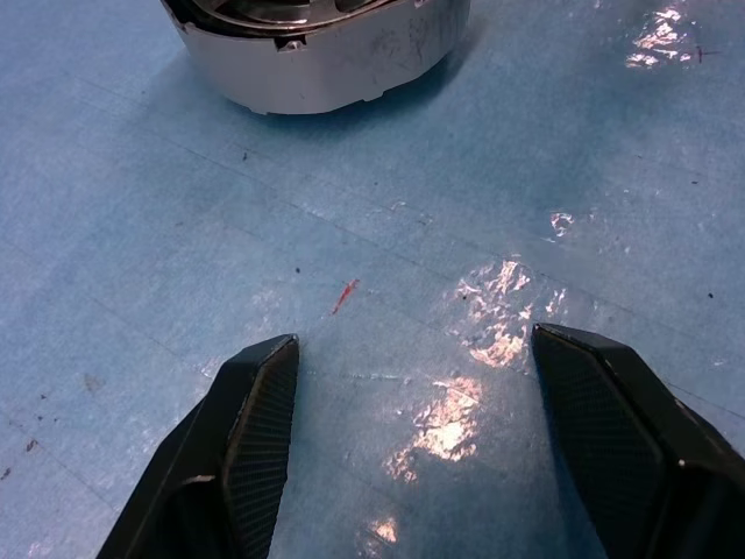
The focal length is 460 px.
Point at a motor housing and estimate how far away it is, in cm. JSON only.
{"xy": [314, 57], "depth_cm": 11.6}
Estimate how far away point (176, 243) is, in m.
0.130
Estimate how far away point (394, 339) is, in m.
0.109
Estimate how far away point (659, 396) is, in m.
0.070
